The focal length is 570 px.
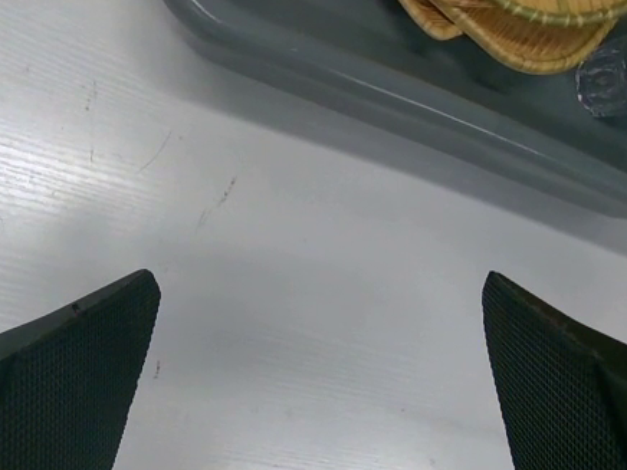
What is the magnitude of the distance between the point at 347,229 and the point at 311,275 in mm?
45

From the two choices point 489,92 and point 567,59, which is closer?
point 567,59

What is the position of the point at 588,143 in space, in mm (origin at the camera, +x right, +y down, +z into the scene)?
(262, -87, 521)

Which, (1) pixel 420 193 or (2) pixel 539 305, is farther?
(1) pixel 420 193

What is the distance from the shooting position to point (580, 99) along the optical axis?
1.692 feet

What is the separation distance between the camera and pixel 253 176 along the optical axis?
16.03 inches

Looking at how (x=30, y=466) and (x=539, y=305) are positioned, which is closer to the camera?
(x=30, y=466)

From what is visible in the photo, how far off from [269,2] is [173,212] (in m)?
0.165

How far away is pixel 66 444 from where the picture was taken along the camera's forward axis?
0.103 metres

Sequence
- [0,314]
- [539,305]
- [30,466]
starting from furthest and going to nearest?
[0,314], [539,305], [30,466]

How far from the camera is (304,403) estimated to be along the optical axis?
428mm

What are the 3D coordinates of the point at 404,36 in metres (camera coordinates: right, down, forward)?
(0.073, -0.159, 0.444)

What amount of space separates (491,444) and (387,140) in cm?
28.2

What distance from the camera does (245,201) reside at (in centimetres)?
40.6

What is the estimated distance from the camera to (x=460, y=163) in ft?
1.551

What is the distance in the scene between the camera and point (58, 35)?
0.358m

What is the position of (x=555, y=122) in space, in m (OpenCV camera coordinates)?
(0.223, -0.103, 0.505)

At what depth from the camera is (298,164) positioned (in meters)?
0.419

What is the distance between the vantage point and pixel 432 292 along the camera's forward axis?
1.528ft

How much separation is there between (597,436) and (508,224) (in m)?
0.435

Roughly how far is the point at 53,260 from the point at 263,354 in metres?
0.155

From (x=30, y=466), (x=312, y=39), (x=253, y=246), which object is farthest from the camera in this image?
(x=253, y=246)

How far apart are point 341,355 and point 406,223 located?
117 mm
